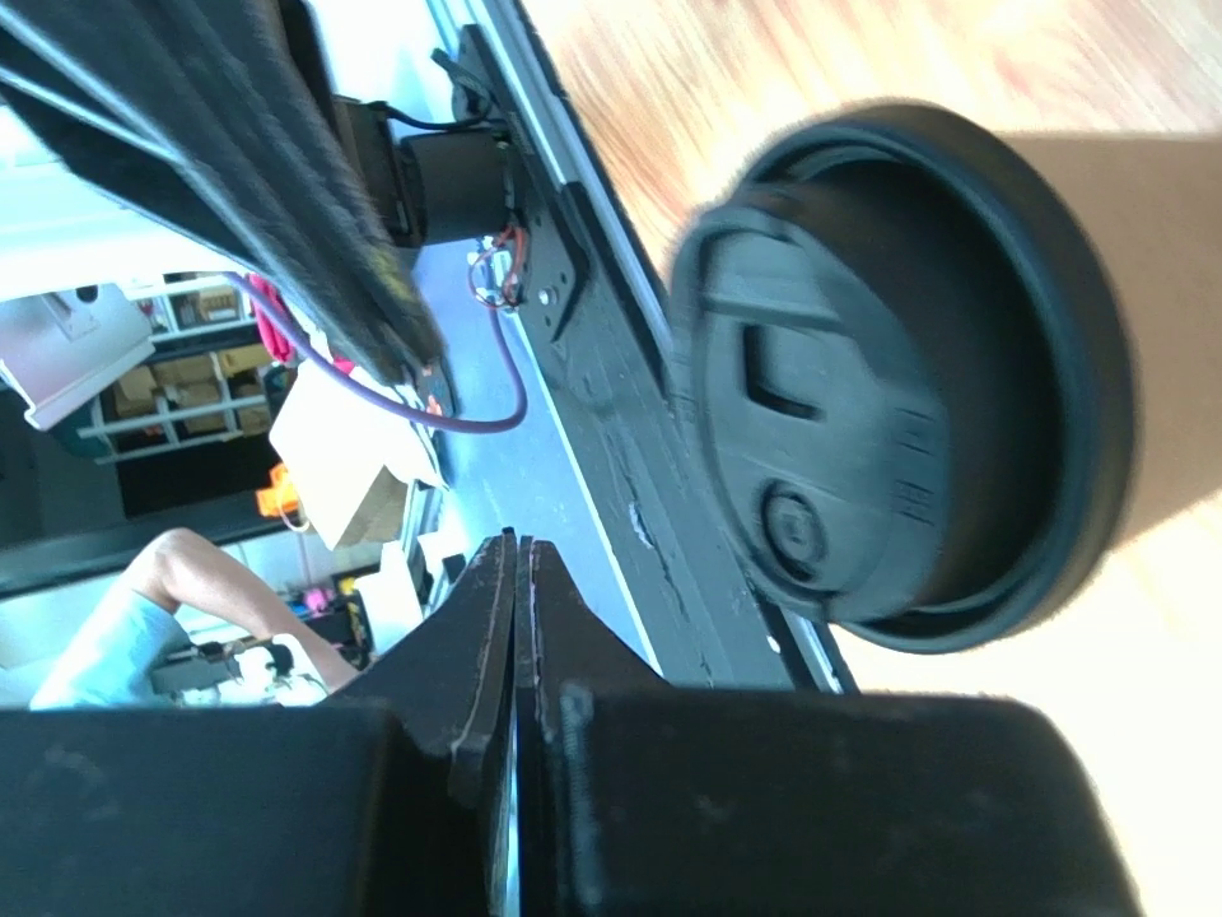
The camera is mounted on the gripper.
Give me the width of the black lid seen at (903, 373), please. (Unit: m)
0.070 m

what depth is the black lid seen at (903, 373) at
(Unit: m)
0.106 m

